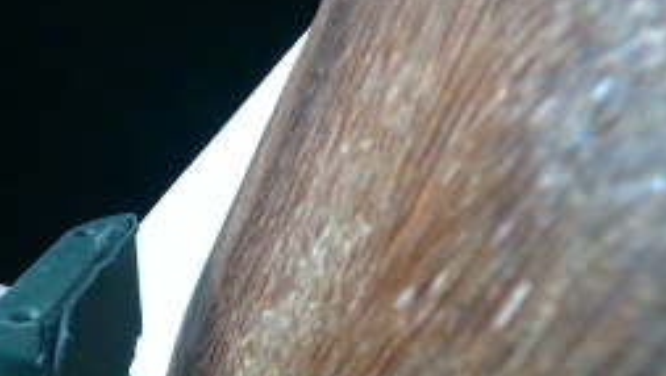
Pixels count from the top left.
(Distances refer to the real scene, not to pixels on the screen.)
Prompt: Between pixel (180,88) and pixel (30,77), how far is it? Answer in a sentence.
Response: The Euclidean distance from pixel (30,77) to pixel (180,88) measures 33.3 centimeters.

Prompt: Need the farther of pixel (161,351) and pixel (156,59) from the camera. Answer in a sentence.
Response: Comparing pixel (161,351) with pixel (156,59), the object at greater depth is pixel (156,59).

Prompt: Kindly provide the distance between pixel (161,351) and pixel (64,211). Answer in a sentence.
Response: The vector from pixel (161,351) to pixel (64,211) has a length of 85.7 centimeters.

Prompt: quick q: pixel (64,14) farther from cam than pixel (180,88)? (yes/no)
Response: No

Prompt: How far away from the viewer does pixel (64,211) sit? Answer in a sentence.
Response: From the viewpoint of this photo, pixel (64,211) is 113.8 centimeters away.

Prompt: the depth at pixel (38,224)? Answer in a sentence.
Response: The distance from the camera to pixel (38,224) comes out to 110.4 centimeters.

